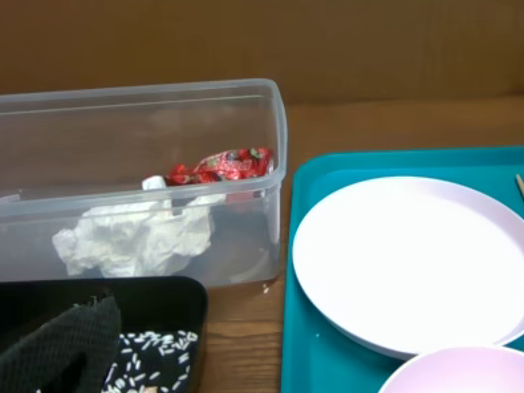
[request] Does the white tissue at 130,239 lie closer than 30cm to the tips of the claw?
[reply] Yes
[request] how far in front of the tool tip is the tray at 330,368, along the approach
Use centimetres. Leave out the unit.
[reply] 11.0
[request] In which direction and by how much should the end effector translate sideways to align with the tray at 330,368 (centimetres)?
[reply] right 0.3
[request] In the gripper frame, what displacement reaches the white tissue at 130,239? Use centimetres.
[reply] left 12.7; down 9.7; forward 15.6
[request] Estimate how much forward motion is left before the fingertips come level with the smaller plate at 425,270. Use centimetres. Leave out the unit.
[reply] 18.5
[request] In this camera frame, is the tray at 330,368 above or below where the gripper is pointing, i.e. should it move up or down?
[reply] down
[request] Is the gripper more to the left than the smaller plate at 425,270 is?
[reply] Yes
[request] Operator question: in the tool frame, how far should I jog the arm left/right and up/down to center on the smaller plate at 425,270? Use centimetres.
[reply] right 7.4; down 14.6
